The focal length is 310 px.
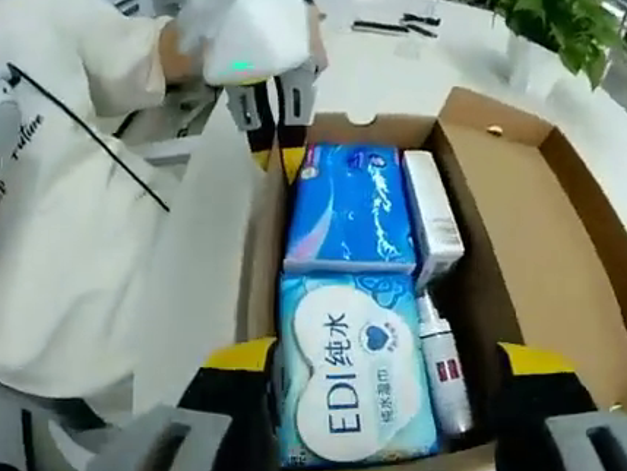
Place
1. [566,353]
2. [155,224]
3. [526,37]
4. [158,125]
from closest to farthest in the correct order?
[566,353]
[155,224]
[526,37]
[158,125]

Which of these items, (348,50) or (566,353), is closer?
(566,353)

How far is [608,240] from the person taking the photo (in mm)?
189

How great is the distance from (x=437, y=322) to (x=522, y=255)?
0.265ft

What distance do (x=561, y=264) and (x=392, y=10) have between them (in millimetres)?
1094

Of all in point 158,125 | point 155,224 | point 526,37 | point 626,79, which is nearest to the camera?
point 155,224

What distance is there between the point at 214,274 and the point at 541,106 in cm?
68.7

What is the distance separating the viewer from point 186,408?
0.071 m

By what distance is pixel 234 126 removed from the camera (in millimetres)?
416

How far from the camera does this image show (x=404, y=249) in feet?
0.729

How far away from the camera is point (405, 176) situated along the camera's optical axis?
26.9cm

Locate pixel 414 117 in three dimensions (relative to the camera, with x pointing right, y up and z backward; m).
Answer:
(0.095, 0.114, -0.270)

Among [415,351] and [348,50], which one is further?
[348,50]

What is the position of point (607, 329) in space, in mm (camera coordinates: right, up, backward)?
(225, -85, -152)

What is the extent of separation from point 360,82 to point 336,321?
0.449 meters

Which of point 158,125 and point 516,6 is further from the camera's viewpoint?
point 158,125

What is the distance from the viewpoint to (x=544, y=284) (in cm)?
16.8

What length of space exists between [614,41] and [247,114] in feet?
2.242

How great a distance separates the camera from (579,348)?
140mm

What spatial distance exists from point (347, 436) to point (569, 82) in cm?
106.0

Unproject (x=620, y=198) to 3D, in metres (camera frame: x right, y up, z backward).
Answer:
(0.512, 0.052, -0.323)

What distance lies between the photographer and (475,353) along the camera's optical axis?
18.7cm

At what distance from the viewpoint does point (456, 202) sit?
9.00 inches
